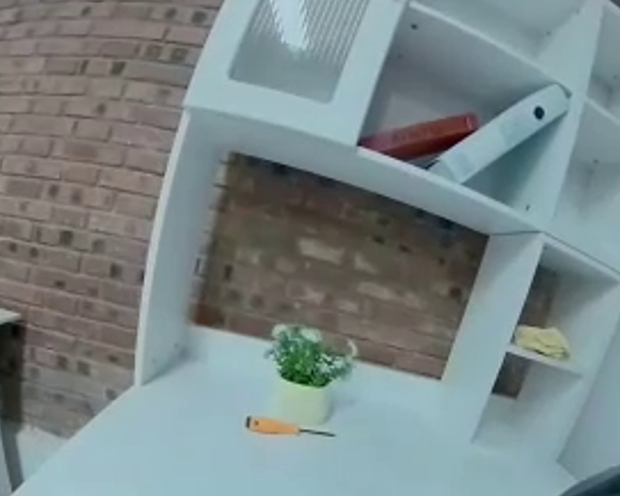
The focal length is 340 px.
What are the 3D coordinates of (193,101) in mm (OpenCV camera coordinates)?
(-200, -254, 617)

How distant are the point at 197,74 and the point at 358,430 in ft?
2.375

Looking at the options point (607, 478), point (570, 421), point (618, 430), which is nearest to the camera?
point (607, 478)

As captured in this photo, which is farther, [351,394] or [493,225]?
[351,394]

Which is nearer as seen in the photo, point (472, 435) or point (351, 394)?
point (472, 435)

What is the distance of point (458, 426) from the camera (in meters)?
0.673

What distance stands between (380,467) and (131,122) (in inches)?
40.53

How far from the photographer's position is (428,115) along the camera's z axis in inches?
34.16

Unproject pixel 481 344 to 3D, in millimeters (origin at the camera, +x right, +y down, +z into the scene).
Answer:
(394, 206, 713)

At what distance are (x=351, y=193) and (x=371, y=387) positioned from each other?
0.512 metres

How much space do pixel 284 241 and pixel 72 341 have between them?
68.3 cm

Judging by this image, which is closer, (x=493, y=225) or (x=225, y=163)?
(x=493, y=225)

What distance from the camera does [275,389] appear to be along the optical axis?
2.076 feet

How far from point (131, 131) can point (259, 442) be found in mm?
856

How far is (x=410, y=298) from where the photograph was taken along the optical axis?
3.045 ft

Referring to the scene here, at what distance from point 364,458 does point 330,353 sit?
228 millimetres

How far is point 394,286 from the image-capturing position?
0.929 metres

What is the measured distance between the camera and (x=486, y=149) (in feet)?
2.059

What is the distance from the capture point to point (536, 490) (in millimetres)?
466

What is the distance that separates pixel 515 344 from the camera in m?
0.674

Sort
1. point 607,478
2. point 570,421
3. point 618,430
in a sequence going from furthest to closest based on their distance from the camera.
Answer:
point 618,430, point 570,421, point 607,478

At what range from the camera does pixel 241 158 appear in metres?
0.936

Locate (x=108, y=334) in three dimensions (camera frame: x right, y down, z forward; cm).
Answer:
(-57.7, 21.0, 93.4)
